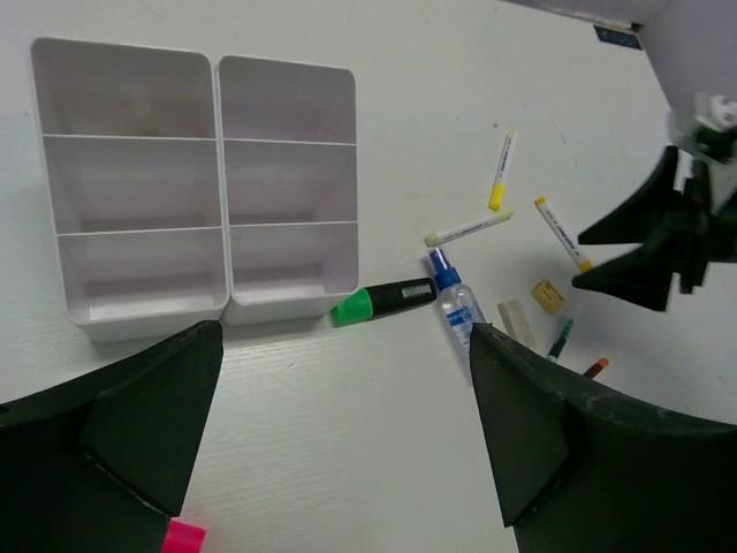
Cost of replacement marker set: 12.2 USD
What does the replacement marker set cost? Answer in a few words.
12.2 USD
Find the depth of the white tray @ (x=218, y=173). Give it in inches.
11.2
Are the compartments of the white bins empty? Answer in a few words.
Yes, they look empty.
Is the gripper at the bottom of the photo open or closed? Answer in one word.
Open
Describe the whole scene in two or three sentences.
A white tabletop holds white bins divided into compartments, with several pens, a highlighter, a small spray bottle and a couple of small blocks scattered to their right. The dark fingers of a gripper reach in from the bottom corners. Another dark gripper-like device is visible at the right edge.
